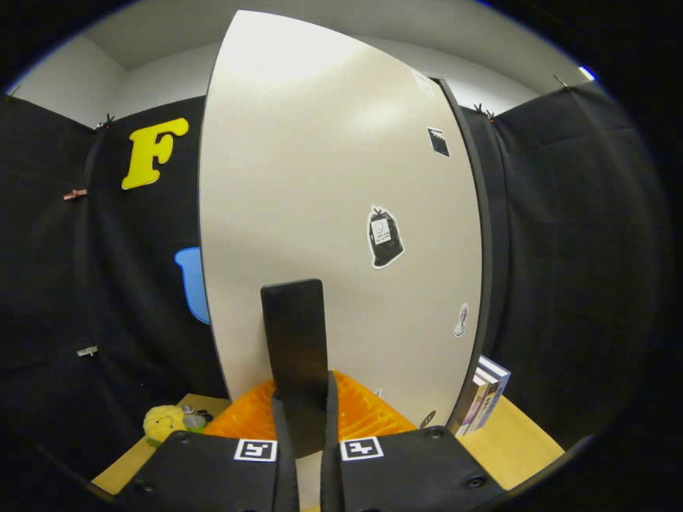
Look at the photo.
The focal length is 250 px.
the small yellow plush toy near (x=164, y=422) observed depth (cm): 36.0
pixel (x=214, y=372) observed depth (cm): 64.7
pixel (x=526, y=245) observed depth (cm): 78.8
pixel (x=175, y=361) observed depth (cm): 61.8
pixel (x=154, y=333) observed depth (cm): 60.4
